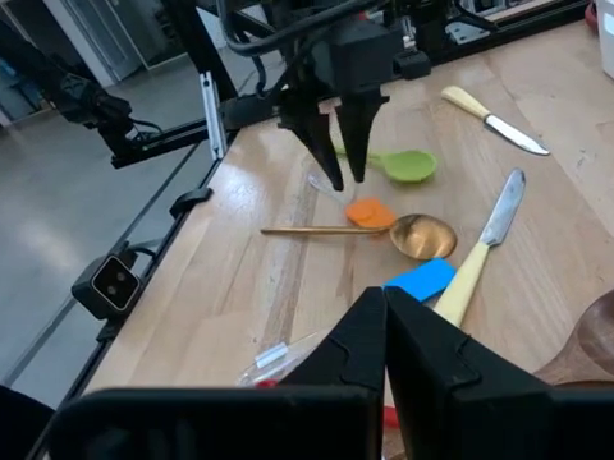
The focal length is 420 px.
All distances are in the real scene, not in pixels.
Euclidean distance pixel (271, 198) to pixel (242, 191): 0.065 meters
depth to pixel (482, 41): 0.621 meters
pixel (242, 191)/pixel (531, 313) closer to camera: pixel (531, 313)
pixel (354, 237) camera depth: 0.380 meters
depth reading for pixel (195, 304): 0.394 meters
